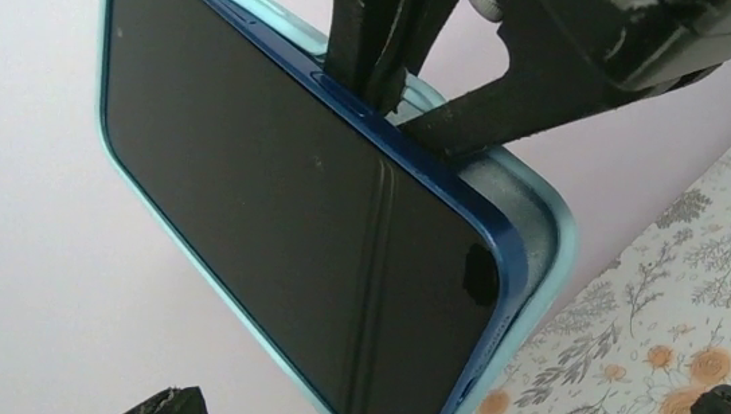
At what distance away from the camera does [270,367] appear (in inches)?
17.66

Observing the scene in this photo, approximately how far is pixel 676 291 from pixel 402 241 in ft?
1.43

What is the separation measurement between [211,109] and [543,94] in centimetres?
9.2

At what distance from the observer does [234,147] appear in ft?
0.47

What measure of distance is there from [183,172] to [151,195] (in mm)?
23

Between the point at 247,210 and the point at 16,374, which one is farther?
the point at 16,374

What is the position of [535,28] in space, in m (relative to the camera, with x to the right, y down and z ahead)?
(0.023, -0.024, 0.075)

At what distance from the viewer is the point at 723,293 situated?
42.8 centimetres

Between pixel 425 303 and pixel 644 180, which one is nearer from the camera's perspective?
pixel 425 303

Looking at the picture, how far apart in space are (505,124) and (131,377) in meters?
0.39

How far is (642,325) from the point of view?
1.483 ft

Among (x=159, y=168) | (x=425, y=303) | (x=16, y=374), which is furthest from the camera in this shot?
(x=16, y=374)

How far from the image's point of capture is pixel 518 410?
0.46m

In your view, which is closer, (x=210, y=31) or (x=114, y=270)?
(x=210, y=31)

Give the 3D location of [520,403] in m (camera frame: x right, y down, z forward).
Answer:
(0.129, 0.163, 0.467)

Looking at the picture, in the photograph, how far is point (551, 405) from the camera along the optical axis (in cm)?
44.7

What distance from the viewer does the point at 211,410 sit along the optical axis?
44.0 centimetres

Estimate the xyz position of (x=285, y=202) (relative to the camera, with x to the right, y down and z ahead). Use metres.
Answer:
(-0.017, -0.001, 0.133)

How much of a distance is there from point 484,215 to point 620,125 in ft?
1.55

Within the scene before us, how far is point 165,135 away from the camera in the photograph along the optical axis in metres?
0.17

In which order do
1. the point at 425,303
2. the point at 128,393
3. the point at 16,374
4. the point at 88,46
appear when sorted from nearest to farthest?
the point at 425,303, the point at 88,46, the point at 16,374, the point at 128,393

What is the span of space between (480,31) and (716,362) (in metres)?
0.30

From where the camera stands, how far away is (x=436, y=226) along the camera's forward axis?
0.334ft
